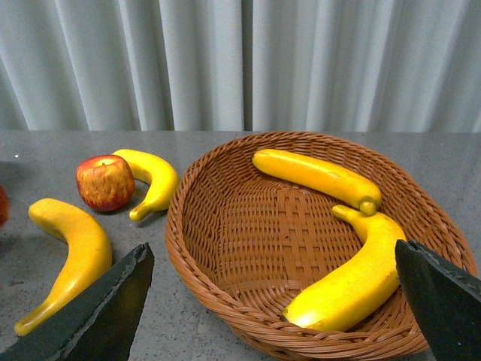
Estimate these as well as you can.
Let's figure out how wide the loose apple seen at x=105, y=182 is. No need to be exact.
7 centimeters wide.
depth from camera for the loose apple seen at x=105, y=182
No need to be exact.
About 37 centimeters from the camera.
